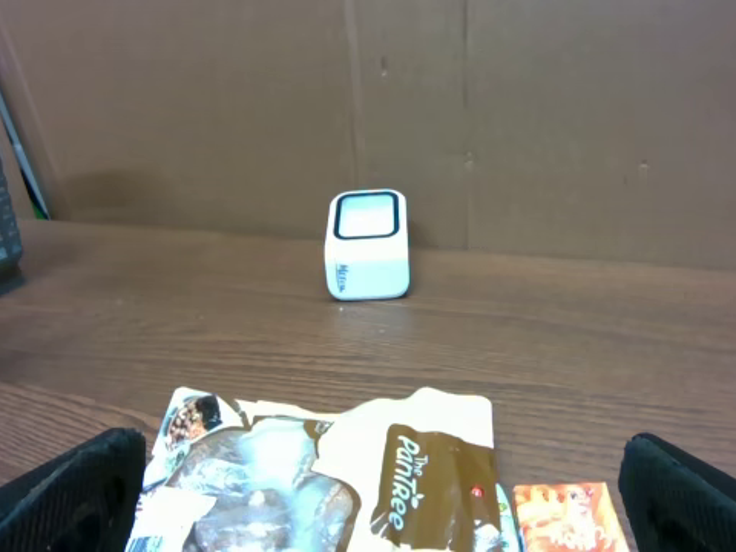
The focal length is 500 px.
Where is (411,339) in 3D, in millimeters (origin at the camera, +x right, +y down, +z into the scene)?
(41, 59, 466)

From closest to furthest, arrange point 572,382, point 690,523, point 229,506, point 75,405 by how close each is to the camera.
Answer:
1. point 690,523
2. point 229,506
3. point 572,382
4. point 75,405

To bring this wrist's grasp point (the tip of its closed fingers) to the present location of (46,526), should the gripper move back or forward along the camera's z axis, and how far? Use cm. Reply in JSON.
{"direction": "back", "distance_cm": 2.4}

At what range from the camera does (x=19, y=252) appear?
25.56 inches

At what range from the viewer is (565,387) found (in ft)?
1.260

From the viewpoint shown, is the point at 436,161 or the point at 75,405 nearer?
the point at 75,405

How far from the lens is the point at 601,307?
48.3 cm

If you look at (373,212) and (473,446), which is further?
(373,212)

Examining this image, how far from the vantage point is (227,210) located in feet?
2.591

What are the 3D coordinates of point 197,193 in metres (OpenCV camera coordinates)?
(-0.272, -0.131, 0.802)

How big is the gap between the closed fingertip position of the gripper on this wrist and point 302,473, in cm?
21.8

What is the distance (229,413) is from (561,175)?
0.434 metres

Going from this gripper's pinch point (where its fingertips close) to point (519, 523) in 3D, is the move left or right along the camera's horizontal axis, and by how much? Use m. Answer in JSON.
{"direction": "right", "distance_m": 0.075}

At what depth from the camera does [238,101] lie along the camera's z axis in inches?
27.31

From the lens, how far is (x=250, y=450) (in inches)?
12.56

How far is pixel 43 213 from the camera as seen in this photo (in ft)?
3.279

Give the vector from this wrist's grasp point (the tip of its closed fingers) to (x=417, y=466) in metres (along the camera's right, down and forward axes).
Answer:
(0.024, 0.069, 0.174)

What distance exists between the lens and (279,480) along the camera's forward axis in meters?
0.293

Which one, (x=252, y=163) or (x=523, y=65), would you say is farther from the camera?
(x=252, y=163)

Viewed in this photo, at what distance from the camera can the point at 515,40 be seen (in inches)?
20.37

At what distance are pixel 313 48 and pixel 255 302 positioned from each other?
1.053 feet

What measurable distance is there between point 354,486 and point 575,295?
1.121ft

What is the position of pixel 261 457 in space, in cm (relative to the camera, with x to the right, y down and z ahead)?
(-6.6, 11.3, 31.2)

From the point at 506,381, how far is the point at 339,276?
21.2 centimetres

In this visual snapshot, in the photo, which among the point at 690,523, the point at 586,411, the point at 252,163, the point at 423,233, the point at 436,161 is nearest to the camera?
the point at 690,523

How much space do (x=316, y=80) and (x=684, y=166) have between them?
0.436m

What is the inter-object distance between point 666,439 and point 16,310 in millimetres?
679
